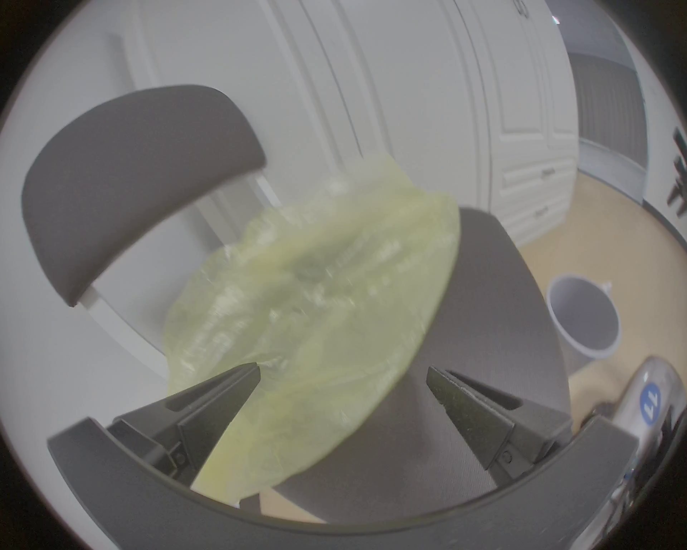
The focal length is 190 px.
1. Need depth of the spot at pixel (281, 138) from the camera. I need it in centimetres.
31.7 centimetres.
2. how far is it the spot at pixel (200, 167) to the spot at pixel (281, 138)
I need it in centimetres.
18.9 centimetres.
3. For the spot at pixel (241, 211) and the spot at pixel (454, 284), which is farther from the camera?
The spot at pixel (241, 211).
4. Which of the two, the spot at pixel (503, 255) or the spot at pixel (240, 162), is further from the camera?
The spot at pixel (240, 162).
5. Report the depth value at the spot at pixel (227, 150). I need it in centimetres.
23.8 centimetres.
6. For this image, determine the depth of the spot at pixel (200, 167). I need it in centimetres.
20.2 centimetres.
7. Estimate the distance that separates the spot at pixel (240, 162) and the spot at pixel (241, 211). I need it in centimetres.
14.8 centimetres.
